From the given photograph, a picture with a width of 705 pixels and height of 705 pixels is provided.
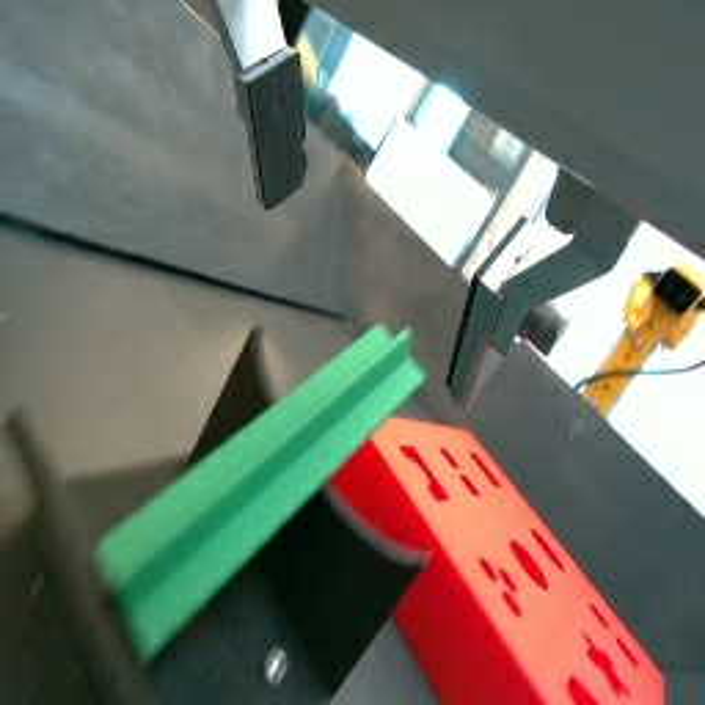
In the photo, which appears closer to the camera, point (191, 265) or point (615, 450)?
point (191, 265)

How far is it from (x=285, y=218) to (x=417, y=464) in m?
0.31

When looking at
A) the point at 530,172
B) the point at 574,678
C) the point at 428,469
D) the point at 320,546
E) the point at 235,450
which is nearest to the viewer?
the point at 235,450

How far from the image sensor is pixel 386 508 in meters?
0.28

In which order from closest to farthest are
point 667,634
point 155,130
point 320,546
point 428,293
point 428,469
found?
point 320,546 < point 428,469 < point 155,130 < point 667,634 < point 428,293

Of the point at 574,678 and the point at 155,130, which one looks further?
the point at 155,130

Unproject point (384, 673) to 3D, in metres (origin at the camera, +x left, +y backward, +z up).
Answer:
(-0.022, -0.233, -0.132)

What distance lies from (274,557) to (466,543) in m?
0.13

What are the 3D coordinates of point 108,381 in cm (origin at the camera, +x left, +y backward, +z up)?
(13.4, -24.3, -1.2)

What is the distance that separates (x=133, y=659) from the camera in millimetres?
126

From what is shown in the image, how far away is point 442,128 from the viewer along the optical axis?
2.45 metres

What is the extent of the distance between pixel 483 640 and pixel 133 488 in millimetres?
192

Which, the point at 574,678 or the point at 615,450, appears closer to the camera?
the point at 574,678

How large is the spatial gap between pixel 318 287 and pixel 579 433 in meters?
0.37

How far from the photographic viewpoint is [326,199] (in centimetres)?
63.4

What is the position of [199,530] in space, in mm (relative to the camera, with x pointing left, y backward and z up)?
(50, -149, -46)

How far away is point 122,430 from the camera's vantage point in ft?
0.74

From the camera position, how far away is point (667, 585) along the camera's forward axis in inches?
18.88

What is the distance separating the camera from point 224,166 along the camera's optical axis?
450mm

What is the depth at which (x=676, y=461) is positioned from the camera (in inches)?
55.56

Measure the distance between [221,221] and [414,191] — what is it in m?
2.10

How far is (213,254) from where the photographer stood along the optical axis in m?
0.42
